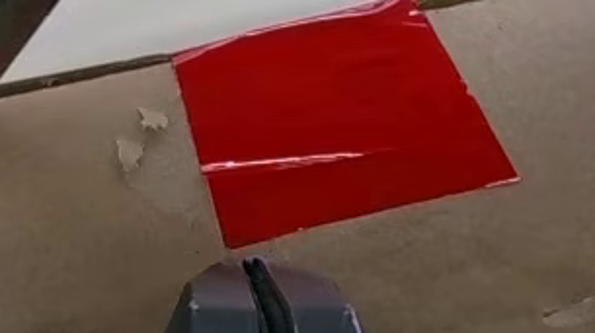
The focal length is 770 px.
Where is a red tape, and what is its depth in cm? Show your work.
Location: (340, 117)
Opposite edges: (198, 152), (467, 85)
Apparent size = √((467 − 198)² + (152 − 85)²) = 277 px
Actual size ≈ 4.5 cm
Distance = focal length × actual size ÷ apparent size = 770 × 4.5 ÷ 277 = 12.5 cm
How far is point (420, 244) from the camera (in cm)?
10.8
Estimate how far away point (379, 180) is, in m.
0.116
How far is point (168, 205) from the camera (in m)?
0.119
